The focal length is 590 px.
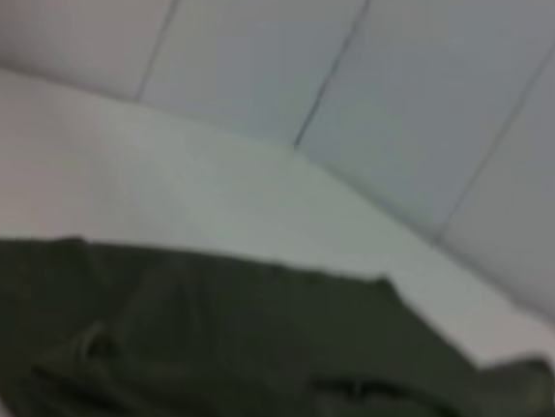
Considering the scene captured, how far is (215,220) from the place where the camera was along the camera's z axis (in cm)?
68.5

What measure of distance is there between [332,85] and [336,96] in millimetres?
29

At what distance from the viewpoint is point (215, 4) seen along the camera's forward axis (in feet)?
3.35

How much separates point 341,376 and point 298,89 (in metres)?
0.84

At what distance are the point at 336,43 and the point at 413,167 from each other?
31.4 cm

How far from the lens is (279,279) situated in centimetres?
60.7

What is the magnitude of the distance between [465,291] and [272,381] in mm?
534

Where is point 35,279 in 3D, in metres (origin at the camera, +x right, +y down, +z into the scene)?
(-0.169, 0.049, 0.413)

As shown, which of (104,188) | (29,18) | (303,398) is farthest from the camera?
(29,18)

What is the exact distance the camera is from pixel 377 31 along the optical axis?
1.19 meters

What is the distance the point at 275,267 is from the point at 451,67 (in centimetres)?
63.6

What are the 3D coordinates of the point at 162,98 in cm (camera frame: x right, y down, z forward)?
(-20.4, -19.7, 105.3)

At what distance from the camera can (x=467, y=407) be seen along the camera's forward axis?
0.52 meters

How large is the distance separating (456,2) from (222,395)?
928 mm

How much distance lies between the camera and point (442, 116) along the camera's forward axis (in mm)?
1083

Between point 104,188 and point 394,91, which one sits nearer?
point 104,188

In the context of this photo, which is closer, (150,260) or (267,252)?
(150,260)

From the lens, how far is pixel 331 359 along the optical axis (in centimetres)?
49.8

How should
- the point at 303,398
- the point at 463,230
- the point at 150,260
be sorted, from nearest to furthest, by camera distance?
the point at 303,398, the point at 150,260, the point at 463,230

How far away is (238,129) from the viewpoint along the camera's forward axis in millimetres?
1184

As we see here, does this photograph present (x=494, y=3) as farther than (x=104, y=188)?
Yes

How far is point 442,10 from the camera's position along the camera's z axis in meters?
1.10

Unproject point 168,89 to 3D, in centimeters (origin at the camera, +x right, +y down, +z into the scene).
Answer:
(-19.4, -21.2, 105.2)
